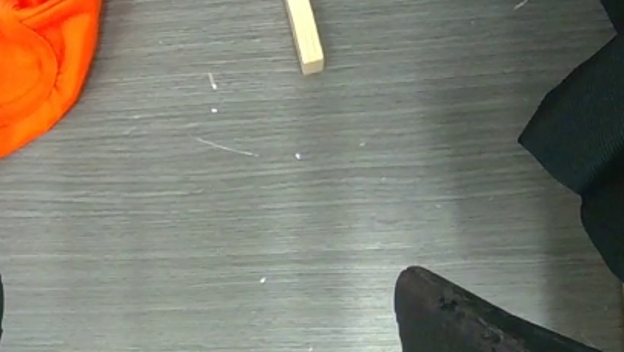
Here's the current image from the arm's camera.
Looking at this photo, is the surface at (589, 132) or the surface at (15, 216) farther from where the picture was taken?
=> the surface at (15, 216)
Tell me the distance between the camera and the surface at (413, 185).
=> ~38.0 cm
What's the z-distance of the surface at (313, 275) from the camera?
=> ~37.2 cm
Along the viewing direction, how far away is the surface at (369, 75)?
=> ~38.8 cm
Check: the surface at (498, 281) nearer than 25 cm to camera? (Y/N)
=> N
So how far away from us is the surface at (87, 128) in this picture?
=> ~38.1 cm
